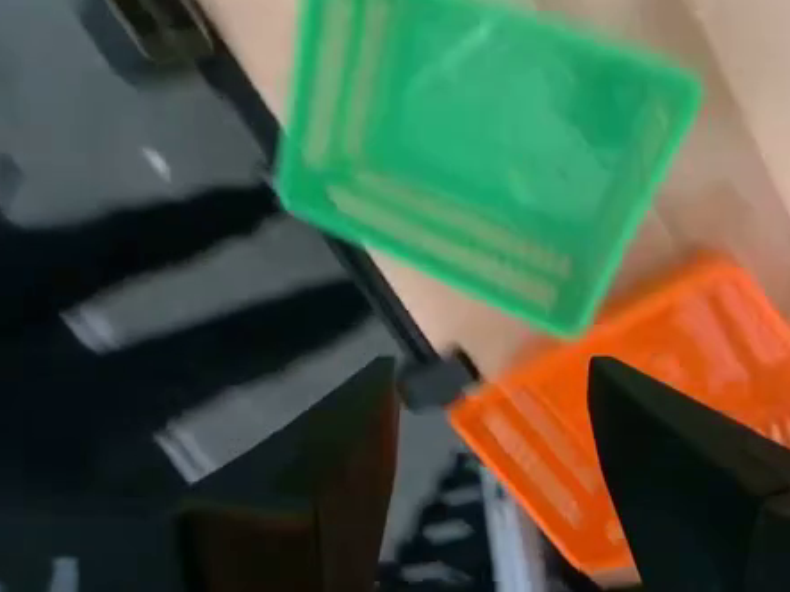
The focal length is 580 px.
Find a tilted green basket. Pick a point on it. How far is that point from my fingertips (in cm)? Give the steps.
Where the fingertips would meet: at (500, 377), depth ~ 10.9 cm
Tilted green basket: at (478, 132), depth ~ 27.7 cm
Ahead = object depth - fingertip depth = 27.7 - 10.9 = 16.8 cm
Right of the fingertips ~ 0.6 cm
Down from the fingertips ~ -8.8 cm
Straight-line distance = sqrt(ahead**2 + right**2 + down**2) = sqrt(16.8**2 + 0.6**2 + (-8.8)**2) = 19.0 cm
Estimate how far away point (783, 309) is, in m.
0.255
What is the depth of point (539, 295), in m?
0.250
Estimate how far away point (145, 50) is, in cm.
26.9
